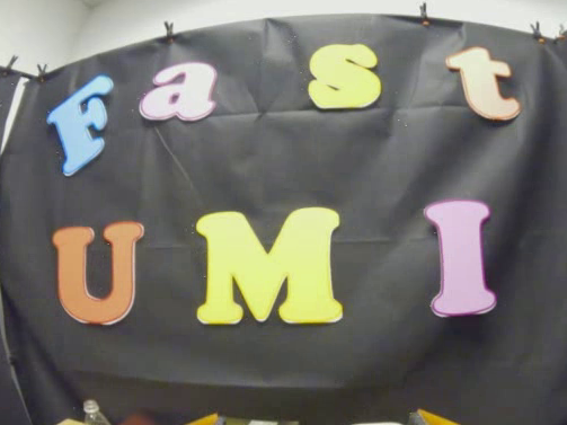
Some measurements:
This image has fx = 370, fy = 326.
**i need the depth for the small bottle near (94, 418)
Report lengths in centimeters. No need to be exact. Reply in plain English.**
About 51 cm from the camera.

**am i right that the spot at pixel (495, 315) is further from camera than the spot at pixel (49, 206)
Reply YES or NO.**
NO

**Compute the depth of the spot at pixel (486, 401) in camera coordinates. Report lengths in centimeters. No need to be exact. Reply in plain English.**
The depth is 64 cm.

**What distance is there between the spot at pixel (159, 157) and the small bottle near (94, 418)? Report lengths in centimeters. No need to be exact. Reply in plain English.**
approx 75 cm

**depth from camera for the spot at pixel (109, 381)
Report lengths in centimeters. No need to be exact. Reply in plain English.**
Somewhere near 79 cm.

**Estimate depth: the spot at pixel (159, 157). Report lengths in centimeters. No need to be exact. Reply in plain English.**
96 cm, roughly.

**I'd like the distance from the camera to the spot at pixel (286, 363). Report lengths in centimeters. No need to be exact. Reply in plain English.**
The spot at pixel (286, 363) sits about 75 cm away.

